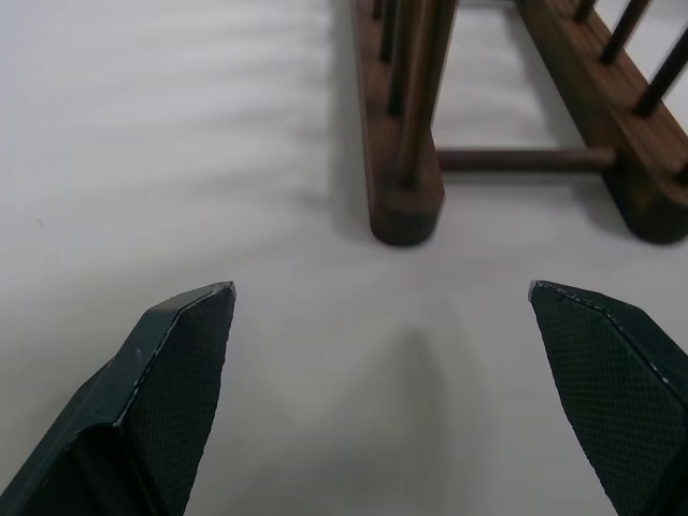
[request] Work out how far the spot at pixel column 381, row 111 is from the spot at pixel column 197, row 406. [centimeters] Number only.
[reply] 12.4
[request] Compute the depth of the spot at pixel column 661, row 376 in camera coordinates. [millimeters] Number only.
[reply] 61
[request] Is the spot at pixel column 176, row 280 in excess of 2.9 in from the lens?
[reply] yes
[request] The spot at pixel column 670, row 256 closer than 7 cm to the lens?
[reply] no
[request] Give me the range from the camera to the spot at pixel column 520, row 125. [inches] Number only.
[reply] 7.4
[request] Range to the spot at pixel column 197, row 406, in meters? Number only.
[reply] 0.077
